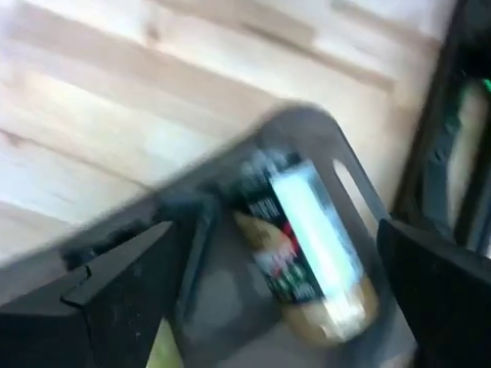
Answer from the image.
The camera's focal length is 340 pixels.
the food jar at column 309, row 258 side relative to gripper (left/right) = right
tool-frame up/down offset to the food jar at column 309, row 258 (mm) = down 47
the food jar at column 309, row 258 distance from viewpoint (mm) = 183
